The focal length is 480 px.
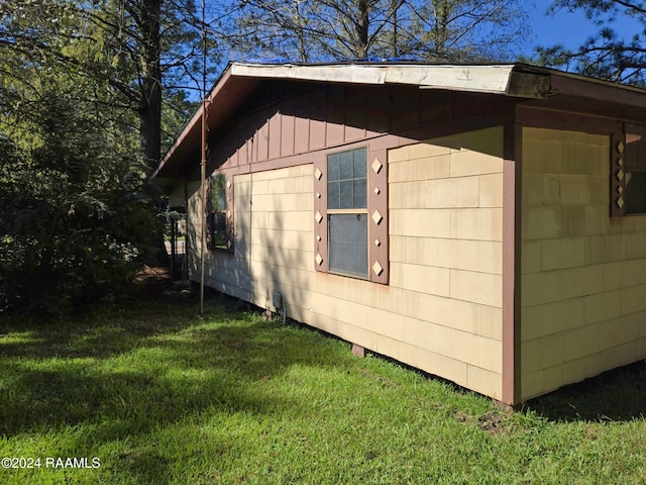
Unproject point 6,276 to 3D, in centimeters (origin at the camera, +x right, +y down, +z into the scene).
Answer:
(-466, 50, 703)

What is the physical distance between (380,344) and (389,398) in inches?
36.2

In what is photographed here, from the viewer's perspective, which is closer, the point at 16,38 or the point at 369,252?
the point at 369,252

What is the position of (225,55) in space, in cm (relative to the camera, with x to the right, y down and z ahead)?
(-254, -488, 1245)

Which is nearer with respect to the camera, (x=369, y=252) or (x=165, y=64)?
(x=369, y=252)

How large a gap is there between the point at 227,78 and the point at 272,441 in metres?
4.82

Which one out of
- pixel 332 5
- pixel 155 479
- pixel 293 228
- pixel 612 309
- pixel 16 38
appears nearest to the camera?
pixel 155 479

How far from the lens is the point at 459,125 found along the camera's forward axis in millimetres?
3814

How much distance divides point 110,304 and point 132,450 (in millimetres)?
5038

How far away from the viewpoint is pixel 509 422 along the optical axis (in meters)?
3.41

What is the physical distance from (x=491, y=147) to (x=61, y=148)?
6707mm

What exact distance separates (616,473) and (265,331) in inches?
165

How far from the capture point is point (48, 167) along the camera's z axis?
24.7 ft

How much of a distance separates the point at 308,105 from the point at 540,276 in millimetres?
3408

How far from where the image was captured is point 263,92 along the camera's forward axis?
267 inches

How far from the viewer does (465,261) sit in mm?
3822

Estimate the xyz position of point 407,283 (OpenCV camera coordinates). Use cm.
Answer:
(78, 38, 443)

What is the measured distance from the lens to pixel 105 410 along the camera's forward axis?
3.69m

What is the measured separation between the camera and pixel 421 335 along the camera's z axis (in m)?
4.28

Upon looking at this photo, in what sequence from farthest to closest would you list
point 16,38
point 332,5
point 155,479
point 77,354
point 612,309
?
point 332,5
point 16,38
point 77,354
point 612,309
point 155,479

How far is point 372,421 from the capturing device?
3482 mm

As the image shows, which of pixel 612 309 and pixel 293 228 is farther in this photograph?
pixel 293 228

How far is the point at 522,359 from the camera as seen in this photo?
3.50m
